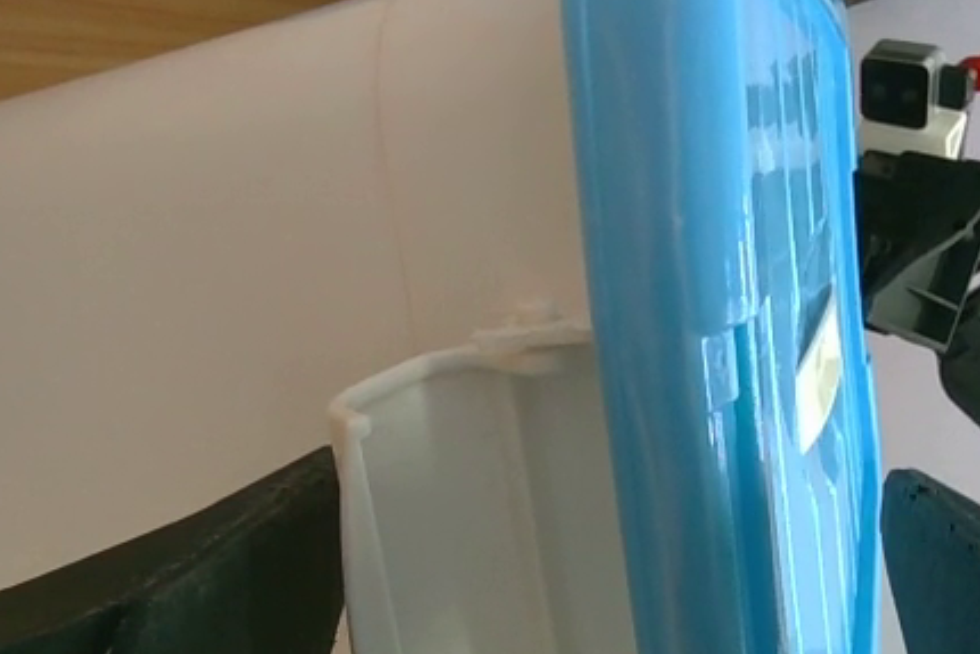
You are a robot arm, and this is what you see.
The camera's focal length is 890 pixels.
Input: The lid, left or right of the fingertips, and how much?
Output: 10 millimeters right
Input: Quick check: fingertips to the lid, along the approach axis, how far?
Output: 16 millimeters
